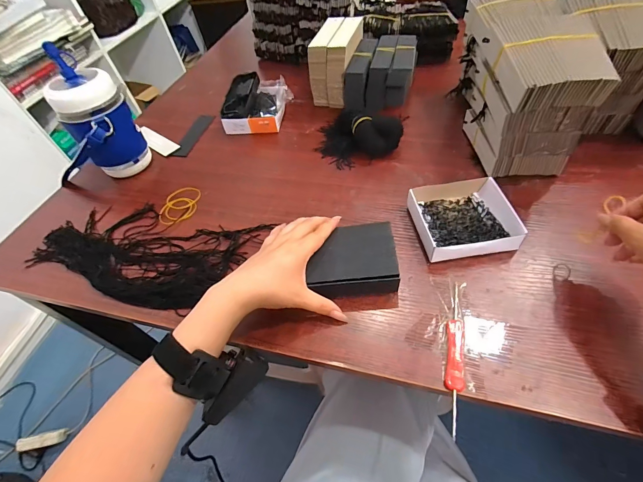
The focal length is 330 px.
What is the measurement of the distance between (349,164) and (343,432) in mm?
367

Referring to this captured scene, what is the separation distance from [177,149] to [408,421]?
0.550 m

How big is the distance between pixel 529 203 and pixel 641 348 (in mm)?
191

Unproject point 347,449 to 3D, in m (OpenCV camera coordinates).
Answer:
(0.031, 0.248, 0.390)

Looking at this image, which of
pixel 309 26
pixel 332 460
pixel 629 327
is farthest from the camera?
pixel 309 26

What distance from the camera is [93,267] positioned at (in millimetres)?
418

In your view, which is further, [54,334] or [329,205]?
[54,334]

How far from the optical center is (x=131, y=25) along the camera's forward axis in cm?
160.0

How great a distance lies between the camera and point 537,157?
1.377 feet

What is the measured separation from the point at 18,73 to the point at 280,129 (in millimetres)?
1162

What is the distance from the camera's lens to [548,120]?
379 millimetres

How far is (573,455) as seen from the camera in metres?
0.796

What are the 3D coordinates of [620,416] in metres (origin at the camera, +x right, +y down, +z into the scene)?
(0.241, 0.141, 0.264)

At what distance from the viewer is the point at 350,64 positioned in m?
0.570

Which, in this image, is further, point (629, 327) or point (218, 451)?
point (218, 451)

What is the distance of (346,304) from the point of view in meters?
0.350

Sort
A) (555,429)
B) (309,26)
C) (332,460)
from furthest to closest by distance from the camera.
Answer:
(555,429) > (309,26) > (332,460)

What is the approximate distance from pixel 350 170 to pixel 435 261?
199mm

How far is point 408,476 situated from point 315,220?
1.033ft

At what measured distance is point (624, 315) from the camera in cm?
30.9

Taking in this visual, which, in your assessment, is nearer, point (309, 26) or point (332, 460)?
point (332, 460)

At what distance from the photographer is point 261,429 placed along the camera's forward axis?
95.0 centimetres

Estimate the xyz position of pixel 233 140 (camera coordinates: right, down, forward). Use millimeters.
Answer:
(-156, -179, 582)
